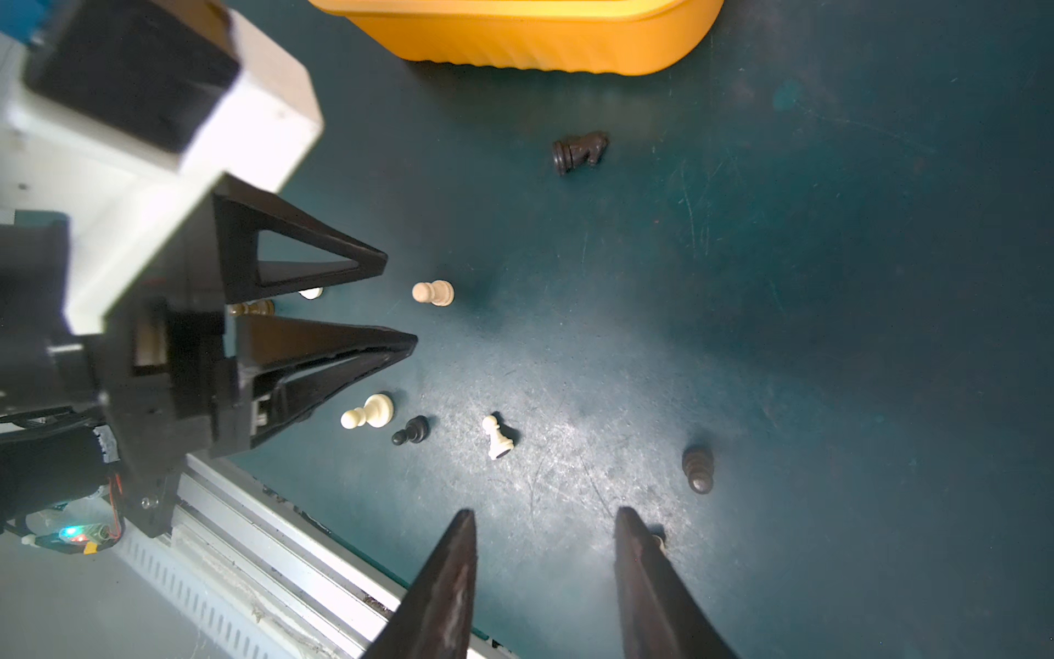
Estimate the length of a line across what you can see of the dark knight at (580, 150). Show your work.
True span ≈ 3.4 cm
Opposite edges: (553, 159), (609, 141)
Span in the image = √((609 − 553)² + (159 − 141)²) = 59 px
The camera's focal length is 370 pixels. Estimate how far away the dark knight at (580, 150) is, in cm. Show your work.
Distance from the camera = focal length × true span ÷ span in the image = 370 × 3.4 ÷ 59 = 21.3 cm
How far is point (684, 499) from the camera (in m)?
0.206
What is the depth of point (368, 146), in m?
0.274
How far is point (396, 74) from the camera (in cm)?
26.7
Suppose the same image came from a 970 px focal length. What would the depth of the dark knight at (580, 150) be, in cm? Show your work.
Distance from the camera = focal length × true span ÷ span in the image = 970 × 3.4 ÷ 59 = 55.9 cm
